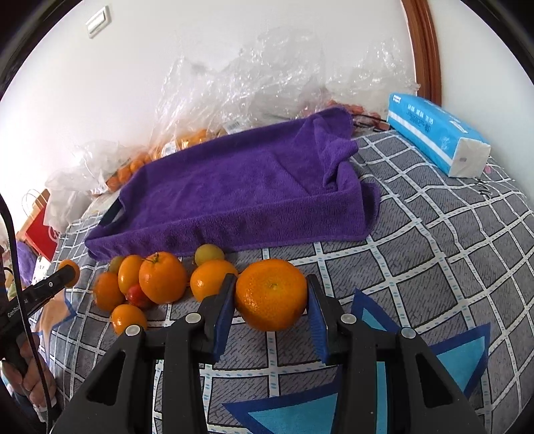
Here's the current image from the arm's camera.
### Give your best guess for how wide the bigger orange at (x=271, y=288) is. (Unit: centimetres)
about 3.6 centimetres

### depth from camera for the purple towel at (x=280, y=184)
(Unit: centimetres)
about 21.6 centimetres

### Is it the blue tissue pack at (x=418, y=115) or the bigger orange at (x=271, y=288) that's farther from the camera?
the blue tissue pack

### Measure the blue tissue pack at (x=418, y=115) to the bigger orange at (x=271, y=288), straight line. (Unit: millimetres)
about 270 millimetres

